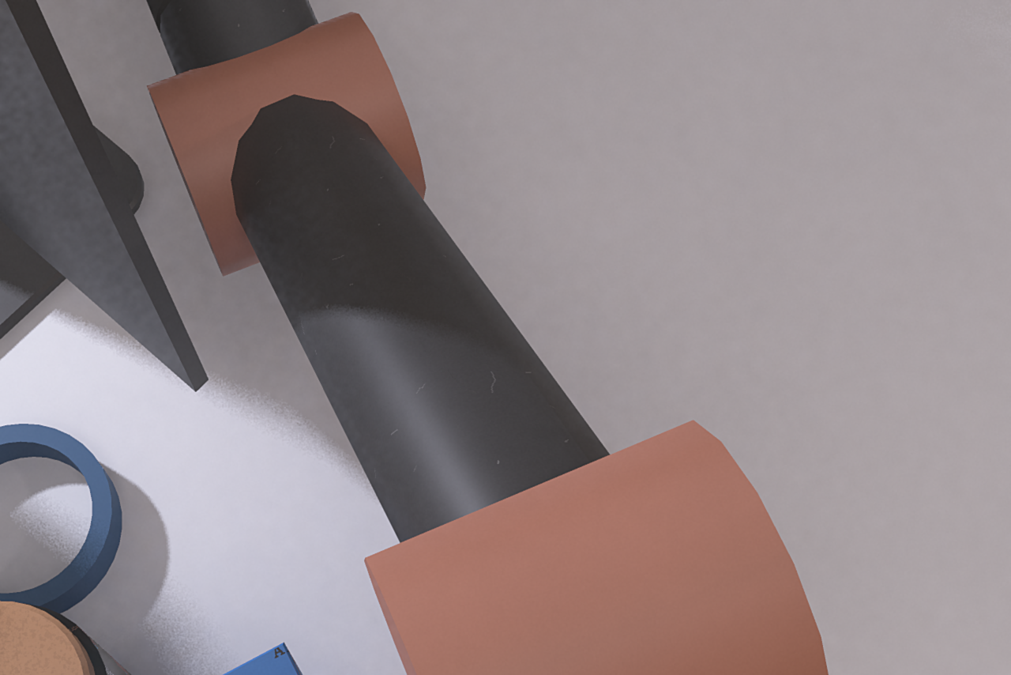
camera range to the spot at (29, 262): 85 centimetres.
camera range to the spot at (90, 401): 83 centimetres.
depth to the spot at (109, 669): 66 centimetres.
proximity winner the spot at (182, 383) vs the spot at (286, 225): The spot at (286, 225).
